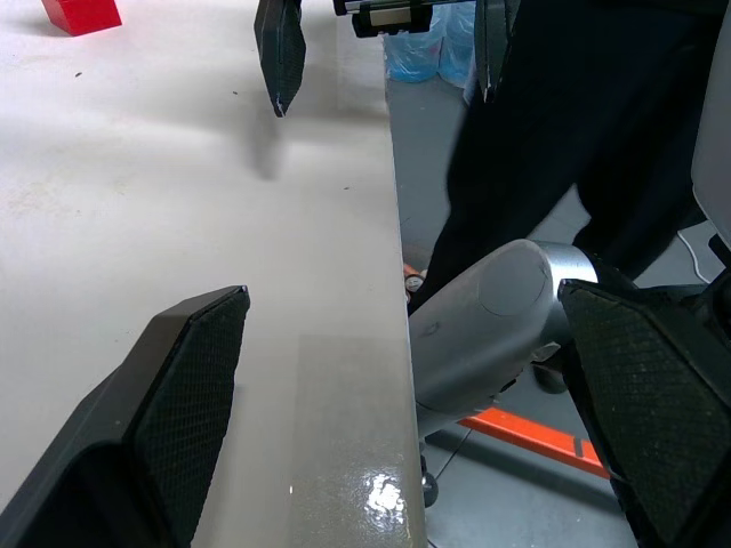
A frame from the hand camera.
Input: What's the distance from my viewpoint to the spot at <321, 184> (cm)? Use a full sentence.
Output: The spot at <321, 184> has a depth from the camera of 17.9 centimeters.
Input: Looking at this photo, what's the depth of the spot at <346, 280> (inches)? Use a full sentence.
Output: The estimated depth of the spot at <346, 280> from the camera is 5.8 inches.
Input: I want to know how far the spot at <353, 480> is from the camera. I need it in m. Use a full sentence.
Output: The distance from the camera to the spot at <353, 480> is 0.105 meters.
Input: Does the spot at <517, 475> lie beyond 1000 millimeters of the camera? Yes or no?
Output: No.
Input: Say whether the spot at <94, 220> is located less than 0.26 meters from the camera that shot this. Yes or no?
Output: Yes.
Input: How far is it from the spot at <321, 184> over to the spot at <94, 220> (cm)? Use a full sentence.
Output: The spot at <94, 220> lies at a distance from the spot at <321, 184> of about 8.4 centimeters.
